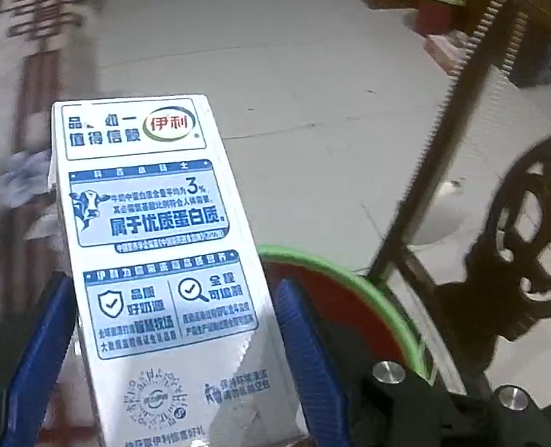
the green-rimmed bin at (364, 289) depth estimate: 15.4 in
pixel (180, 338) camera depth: 4.2 in
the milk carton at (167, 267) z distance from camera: 4.4 in
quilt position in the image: Not in view
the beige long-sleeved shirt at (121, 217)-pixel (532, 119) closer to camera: Beige long-sleeved shirt not visible
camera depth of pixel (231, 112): 62.4 in
